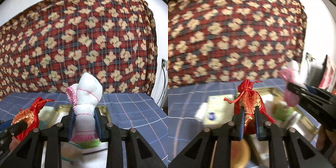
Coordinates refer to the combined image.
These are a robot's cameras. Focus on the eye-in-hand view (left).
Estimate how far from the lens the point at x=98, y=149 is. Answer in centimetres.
approx. 12 centimetres
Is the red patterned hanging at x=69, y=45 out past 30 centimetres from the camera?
yep
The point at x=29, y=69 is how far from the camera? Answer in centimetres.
approx. 44 centimetres
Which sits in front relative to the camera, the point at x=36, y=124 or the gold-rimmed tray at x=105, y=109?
the point at x=36, y=124
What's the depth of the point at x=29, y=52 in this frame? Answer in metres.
approx. 0.40 metres
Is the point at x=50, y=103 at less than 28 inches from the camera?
yep
